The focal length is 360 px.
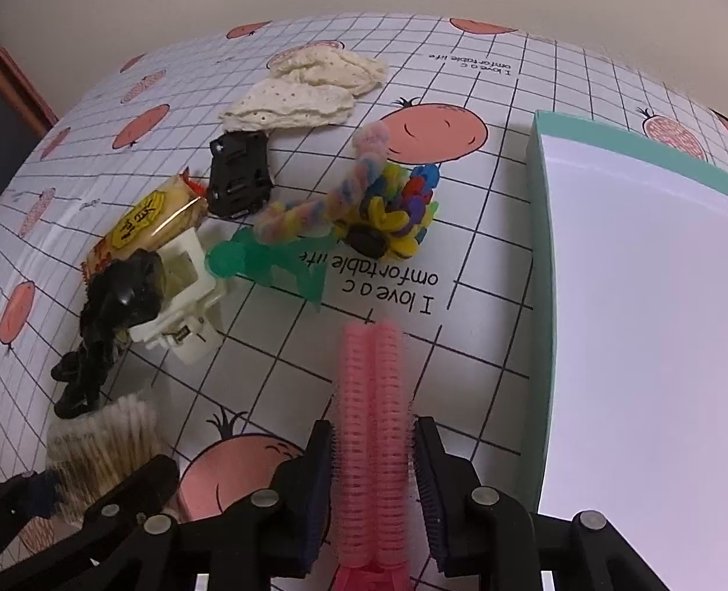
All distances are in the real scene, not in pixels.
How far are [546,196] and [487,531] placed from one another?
11.7 centimetres

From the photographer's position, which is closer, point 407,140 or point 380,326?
point 380,326

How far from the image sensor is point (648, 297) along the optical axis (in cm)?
12.8

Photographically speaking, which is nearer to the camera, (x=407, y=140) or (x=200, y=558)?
(x=200, y=558)

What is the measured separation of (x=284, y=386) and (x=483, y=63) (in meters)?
0.274

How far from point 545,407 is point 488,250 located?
8.0 centimetres

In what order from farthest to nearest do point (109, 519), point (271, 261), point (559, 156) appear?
point (559, 156), point (271, 261), point (109, 519)

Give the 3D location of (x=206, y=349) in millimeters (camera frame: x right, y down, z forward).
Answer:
(-72, 23, 151)

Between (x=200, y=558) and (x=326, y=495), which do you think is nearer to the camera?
(x=200, y=558)

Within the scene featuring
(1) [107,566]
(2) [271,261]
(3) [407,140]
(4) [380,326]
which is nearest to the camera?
(1) [107,566]

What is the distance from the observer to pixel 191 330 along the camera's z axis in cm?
14.0

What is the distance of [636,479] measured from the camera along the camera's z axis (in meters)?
0.096

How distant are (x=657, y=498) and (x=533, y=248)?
0.400 ft

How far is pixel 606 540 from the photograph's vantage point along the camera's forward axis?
5.1 centimetres

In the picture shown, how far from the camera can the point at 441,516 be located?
0.069 metres

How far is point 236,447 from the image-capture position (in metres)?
0.131

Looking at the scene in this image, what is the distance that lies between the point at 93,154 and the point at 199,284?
0.316m

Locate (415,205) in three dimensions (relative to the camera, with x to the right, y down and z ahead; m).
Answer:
(0.020, -0.035, 0.133)

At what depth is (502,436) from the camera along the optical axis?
0.385 feet

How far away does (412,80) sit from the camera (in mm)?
228

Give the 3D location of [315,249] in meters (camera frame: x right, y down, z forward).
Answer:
(-0.021, -0.020, 0.155)

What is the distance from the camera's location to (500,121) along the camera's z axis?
19.5cm

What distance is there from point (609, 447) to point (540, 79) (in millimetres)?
257
